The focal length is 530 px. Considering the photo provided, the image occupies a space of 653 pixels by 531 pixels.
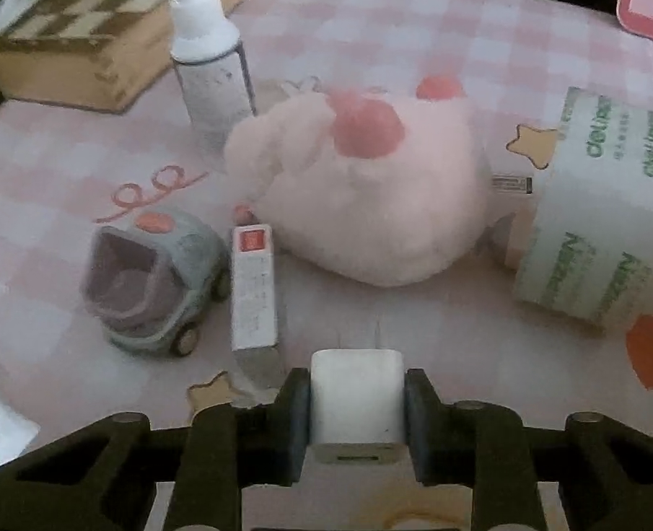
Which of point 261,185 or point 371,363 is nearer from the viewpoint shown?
point 371,363

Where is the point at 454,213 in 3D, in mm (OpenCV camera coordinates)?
(42, -17, 174)

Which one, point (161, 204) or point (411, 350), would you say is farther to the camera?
point (161, 204)

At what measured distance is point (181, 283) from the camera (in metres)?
0.198

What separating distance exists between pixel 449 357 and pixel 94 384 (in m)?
0.145

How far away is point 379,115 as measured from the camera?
16.3 cm

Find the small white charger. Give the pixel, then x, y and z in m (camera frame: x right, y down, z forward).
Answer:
[355,399], at (0.007, 0.032, 0.127)

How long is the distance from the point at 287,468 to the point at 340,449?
3.5 centimetres

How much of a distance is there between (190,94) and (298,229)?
0.091 meters

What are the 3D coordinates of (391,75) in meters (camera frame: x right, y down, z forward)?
(0.038, -0.115, 0.310)

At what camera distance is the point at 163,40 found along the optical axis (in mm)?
328

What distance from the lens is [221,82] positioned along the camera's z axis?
228 millimetres

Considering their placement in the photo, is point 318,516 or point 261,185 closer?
point 318,516

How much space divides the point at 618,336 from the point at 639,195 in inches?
2.99

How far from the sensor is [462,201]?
17.3 cm

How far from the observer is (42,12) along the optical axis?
1.124ft

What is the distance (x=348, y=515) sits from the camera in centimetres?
16.8

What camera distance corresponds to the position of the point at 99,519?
5.7 centimetres
